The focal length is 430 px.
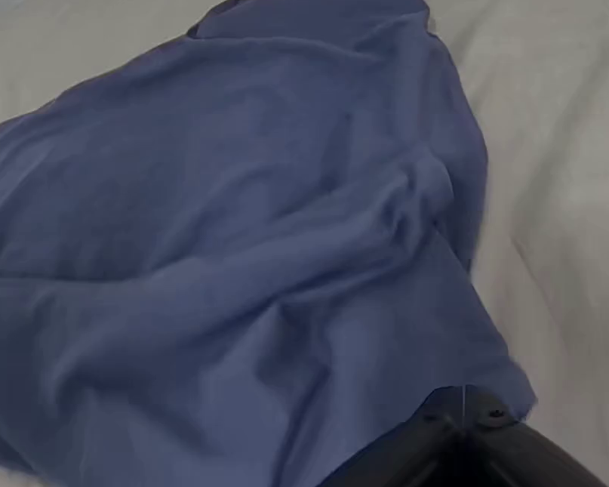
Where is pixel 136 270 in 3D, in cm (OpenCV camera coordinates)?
(-10.2, 1.7, 25.2)

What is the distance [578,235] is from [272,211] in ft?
0.51

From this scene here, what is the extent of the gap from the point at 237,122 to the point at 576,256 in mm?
213

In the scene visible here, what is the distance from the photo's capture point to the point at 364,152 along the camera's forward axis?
0.22m

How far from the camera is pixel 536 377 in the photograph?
5.96 inches

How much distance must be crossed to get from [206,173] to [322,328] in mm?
124

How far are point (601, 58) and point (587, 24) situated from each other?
4.1 cm

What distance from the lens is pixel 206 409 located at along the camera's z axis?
0.20 m

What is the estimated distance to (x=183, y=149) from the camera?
280 millimetres

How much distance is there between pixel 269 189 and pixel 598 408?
194 mm

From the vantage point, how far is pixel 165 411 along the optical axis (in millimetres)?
206

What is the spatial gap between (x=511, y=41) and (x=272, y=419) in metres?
0.27

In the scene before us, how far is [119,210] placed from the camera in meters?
0.28

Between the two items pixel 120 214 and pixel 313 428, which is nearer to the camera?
pixel 313 428

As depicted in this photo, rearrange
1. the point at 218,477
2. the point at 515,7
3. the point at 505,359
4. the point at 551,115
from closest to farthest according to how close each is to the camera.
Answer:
1. the point at 505,359
2. the point at 218,477
3. the point at 551,115
4. the point at 515,7

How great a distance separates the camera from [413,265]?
0.19 meters

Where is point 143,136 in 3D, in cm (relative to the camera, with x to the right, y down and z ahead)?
(-12.2, -7.3, 30.3)

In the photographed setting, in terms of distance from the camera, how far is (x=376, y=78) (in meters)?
0.24

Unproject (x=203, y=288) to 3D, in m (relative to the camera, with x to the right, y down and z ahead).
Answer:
(-0.050, 0.021, 0.209)

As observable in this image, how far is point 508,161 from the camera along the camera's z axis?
20.1 cm

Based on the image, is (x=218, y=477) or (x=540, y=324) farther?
(x=218, y=477)

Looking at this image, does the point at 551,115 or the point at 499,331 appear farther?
the point at 551,115

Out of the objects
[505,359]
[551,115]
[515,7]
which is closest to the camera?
[505,359]
